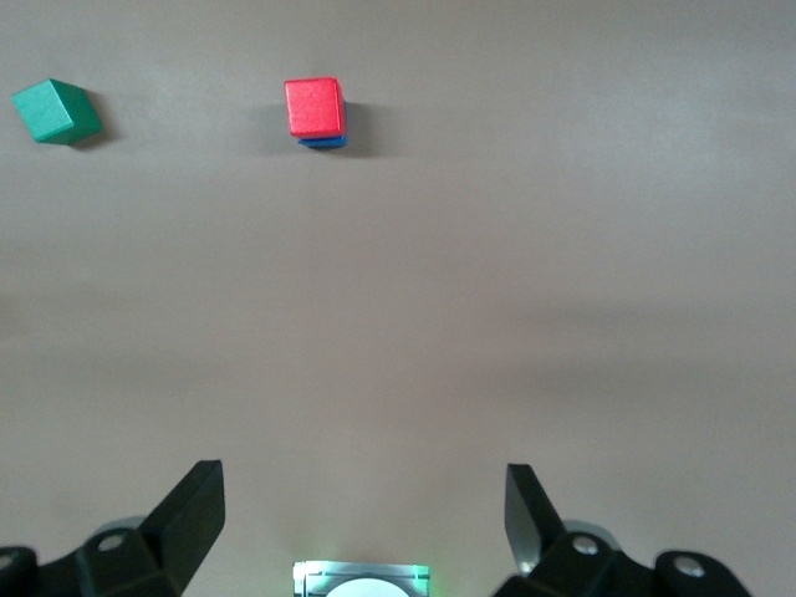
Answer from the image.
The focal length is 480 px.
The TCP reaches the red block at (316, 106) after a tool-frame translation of 6.6 cm to the left, 20.8 cm up and 31.5 cm forward.
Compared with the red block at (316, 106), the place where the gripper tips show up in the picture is lower.
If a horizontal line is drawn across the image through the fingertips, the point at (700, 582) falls below it.
